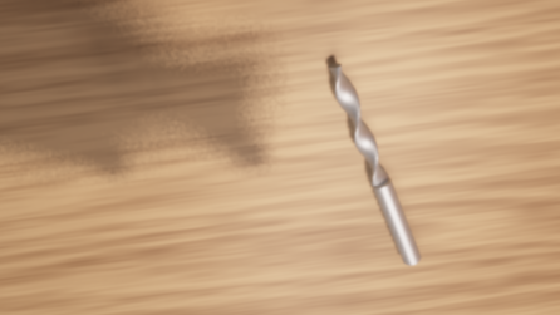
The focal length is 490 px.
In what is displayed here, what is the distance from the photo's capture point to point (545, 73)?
15.7 cm

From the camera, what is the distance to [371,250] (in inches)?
7.20

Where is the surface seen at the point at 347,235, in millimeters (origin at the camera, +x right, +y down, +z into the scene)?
(25, 28, 180)

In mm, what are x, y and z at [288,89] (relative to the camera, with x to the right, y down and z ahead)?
(3, -22, 156)

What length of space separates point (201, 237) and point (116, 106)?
2.17 inches

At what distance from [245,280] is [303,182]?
0.046 meters

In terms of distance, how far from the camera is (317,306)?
7.58 inches

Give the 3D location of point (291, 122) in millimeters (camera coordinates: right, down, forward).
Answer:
(4, -12, 161)

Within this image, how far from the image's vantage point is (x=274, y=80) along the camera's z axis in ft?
0.507

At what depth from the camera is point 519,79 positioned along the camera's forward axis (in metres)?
0.158

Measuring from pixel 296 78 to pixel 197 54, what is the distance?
0.032 meters

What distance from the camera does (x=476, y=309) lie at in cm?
19.7

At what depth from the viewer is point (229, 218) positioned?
0.175 m

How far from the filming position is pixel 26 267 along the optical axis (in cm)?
17.9

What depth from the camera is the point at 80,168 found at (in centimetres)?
16.4
